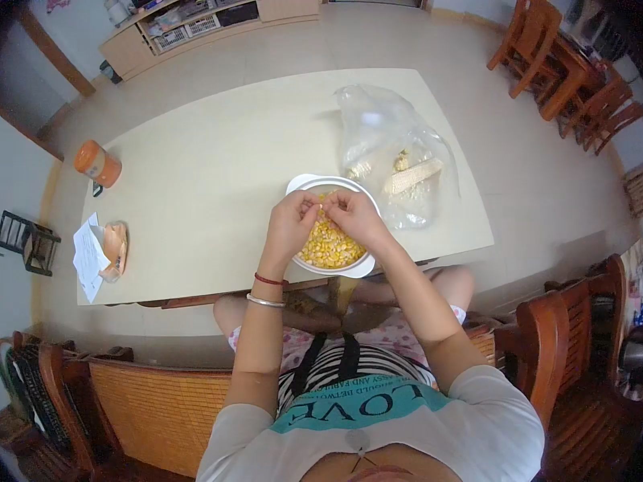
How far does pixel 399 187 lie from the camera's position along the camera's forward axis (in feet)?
1.638

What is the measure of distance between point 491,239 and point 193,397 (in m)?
0.933

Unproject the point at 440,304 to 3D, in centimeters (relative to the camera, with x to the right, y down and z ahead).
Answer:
(18.4, 9.6, 33.9)

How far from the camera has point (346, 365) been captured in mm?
361

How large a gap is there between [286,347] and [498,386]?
0.450 meters

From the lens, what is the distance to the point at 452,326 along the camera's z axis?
33.1 centimetres

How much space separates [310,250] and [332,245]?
0.039 metres

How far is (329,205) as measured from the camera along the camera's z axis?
39.2 cm

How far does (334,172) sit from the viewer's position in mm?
561

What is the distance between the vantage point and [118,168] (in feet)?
1.831

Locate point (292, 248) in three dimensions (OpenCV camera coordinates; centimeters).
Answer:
(-4.3, 1.1, 36.5)

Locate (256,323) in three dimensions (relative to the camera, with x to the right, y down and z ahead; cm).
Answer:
(-9.5, 12.2, 34.1)

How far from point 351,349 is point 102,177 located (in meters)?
0.843

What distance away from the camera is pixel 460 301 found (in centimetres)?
56.4

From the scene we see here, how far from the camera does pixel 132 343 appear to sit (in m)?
0.817

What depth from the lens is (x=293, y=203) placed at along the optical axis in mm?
360
